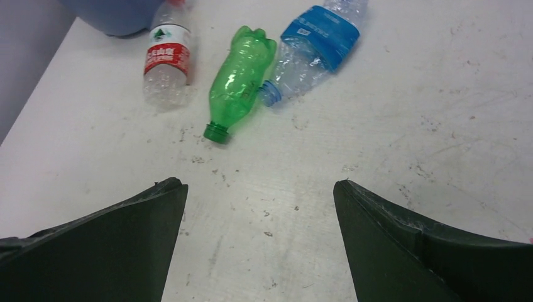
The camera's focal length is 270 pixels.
1. If this image loads line by line from the bottom up, which of the green cap at (215, 133) or the green bottle at (237, 82) appears on screen first? Format: JSON
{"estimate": "the green cap"}
2. If the photo is cropped starting at the upper edge, would the green bottle at (237, 82) be removed before the green cap at (215, 133)? Format: JSON
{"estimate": "yes"}
